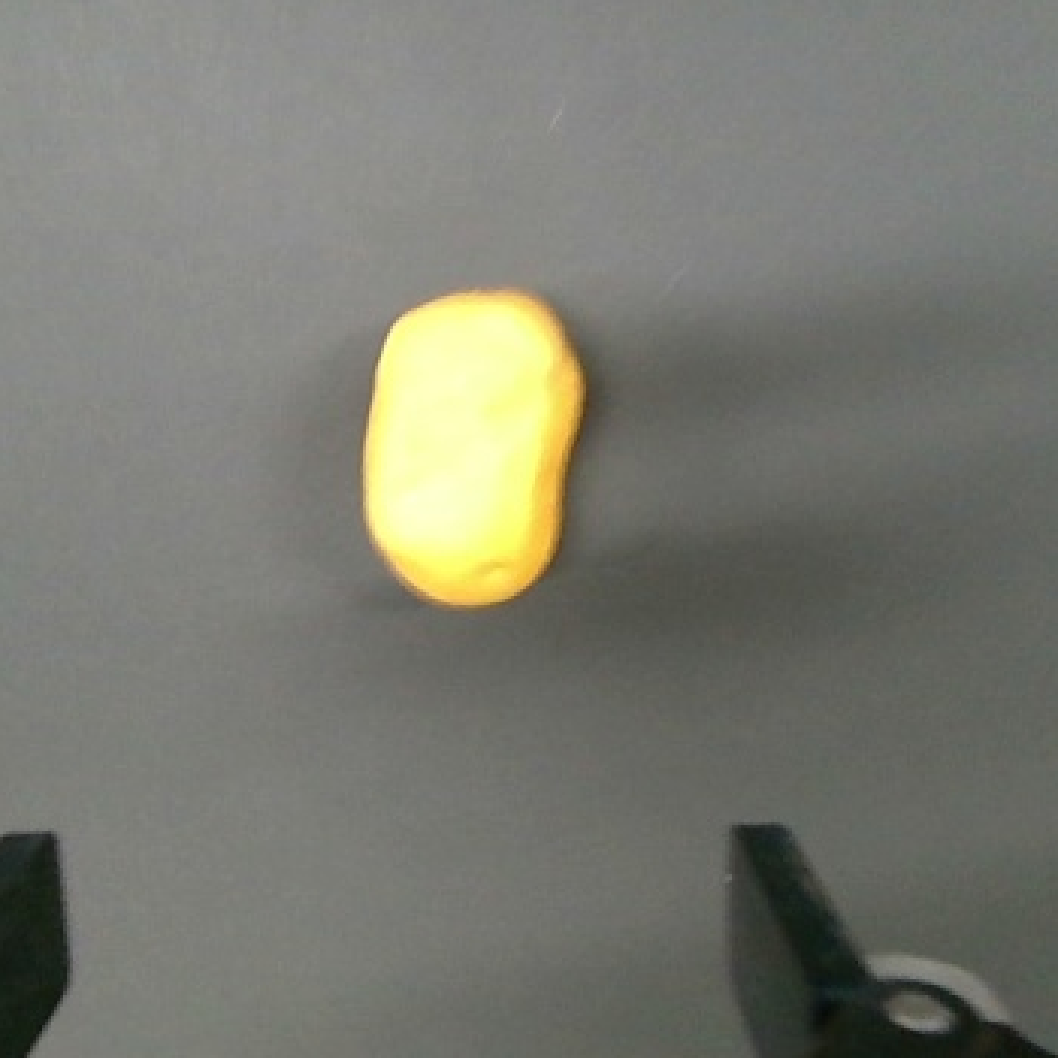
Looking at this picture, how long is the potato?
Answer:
0.091 meters
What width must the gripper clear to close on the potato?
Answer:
0.060 meters
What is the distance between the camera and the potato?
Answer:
0.324 meters
